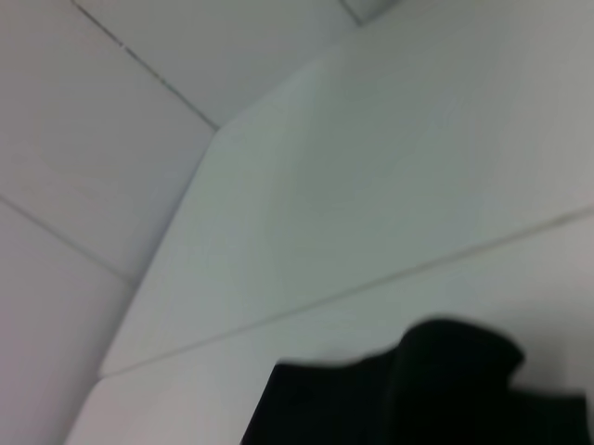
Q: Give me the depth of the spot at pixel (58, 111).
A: Around 38.0 in.
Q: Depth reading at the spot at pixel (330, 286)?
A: It's about 21.1 in away.
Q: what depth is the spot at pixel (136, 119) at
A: Approximately 42.0 in.
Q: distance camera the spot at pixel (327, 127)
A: Roughly 30.9 in.
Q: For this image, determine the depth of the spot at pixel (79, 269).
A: I'd say 36.2 in.
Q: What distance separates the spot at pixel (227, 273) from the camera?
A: Maybe 28.6 in.
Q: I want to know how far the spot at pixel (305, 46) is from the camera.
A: 39.1 in.
